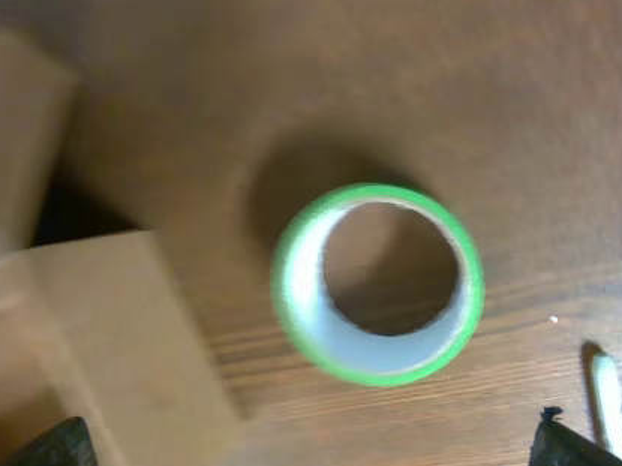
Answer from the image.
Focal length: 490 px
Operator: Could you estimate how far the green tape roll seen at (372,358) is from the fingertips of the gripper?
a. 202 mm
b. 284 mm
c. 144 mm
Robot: c.
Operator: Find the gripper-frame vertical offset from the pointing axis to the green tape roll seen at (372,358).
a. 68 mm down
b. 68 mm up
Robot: a.
